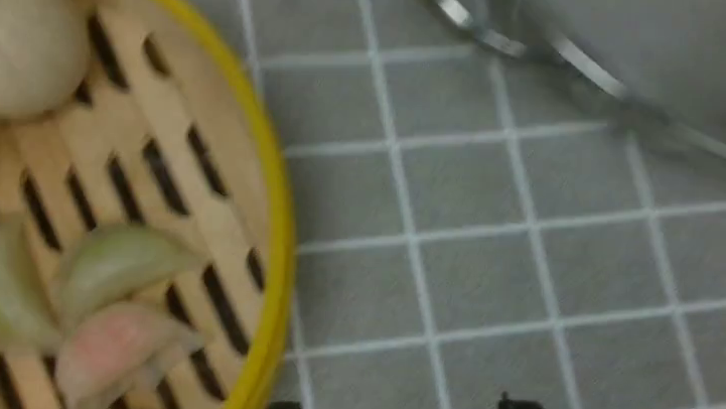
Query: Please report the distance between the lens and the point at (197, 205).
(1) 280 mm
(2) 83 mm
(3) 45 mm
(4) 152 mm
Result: 1
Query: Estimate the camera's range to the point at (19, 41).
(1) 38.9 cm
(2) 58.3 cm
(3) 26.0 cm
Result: 3
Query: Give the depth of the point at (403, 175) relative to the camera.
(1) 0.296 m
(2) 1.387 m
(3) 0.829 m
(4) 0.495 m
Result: 1
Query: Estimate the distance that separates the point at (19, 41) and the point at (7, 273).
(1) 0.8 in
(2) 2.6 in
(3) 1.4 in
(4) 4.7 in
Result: 2
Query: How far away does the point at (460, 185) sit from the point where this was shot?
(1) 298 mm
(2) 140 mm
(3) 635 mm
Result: 1
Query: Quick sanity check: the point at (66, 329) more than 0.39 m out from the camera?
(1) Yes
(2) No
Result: 2
